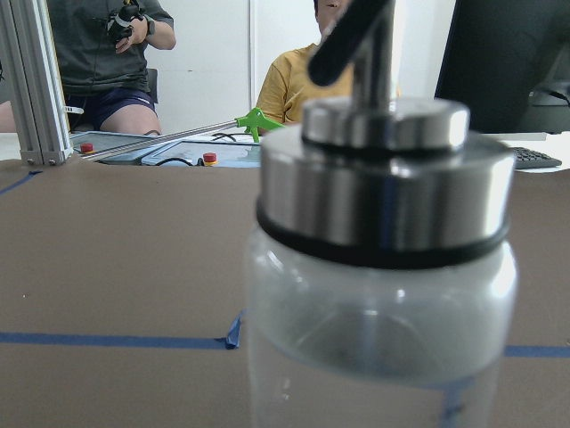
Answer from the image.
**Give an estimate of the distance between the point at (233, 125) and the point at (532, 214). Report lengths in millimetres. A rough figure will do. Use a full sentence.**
distance from the point at (233, 125) to the point at (532, 214) is roughly 760 mm

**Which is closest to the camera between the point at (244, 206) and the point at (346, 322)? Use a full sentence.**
The nearer to the camera, of the point at (244, 206) and the point at (346, 322), is the point at (346, 322).

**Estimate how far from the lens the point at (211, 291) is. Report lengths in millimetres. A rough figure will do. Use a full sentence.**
By my estimate, the point at (211, 291) is 328 mm from the camera.

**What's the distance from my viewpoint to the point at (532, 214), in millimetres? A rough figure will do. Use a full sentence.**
The camera is separated from the point at (532, 214) by 483 mm.

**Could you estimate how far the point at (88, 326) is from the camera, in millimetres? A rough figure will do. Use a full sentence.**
From the lens, the point at (88, 326) is about 285 mm away.

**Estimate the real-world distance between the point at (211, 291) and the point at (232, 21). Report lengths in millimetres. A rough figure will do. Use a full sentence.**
The point at (211, 291) and the point at (232, 21) sit about 2295 mm from each other.

